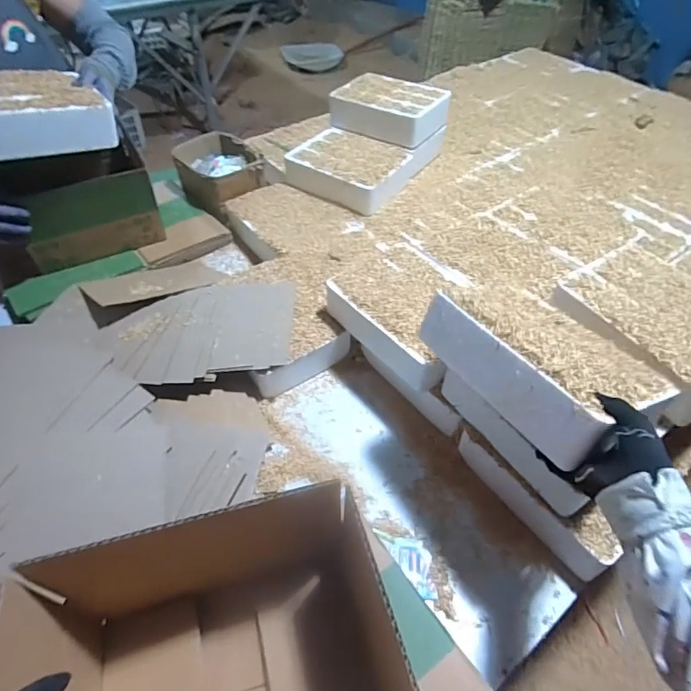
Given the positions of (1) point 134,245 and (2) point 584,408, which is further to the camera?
(1) point 134,245

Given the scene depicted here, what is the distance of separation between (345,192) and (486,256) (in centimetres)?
36.9

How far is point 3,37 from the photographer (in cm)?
86.7

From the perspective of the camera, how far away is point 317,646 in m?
0.451

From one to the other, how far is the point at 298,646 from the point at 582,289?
575 mm

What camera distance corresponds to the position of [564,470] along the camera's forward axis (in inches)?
18.14

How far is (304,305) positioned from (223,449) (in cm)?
30.1

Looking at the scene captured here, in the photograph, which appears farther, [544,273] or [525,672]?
[525,672]

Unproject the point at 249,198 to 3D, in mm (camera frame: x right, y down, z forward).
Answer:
(-221, -338, 1086)

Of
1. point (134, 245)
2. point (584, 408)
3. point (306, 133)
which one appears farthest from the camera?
point (306, 133)

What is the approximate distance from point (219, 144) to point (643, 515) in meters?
1.173

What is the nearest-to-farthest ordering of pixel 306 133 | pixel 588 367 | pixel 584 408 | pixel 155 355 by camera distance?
pixel 584 408 → pixel 588 367 → pixel 155 355 → pixel 306 133

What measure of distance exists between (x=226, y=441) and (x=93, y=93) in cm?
64.2

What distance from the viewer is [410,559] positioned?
62.1 centimetres

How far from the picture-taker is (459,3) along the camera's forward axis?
7.786ft

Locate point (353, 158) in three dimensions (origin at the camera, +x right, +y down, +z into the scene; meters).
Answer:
(0.018, -0.428, 1.080)

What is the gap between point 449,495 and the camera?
0.678 m

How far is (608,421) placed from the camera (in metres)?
0.431

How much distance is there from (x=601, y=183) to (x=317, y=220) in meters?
0.718

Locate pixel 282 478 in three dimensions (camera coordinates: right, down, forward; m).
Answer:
(-0.094, 0.197, 0.703)

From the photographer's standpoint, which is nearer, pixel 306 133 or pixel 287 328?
pixel 287 328

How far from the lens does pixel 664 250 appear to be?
1.004m

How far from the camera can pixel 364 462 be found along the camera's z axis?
724mm
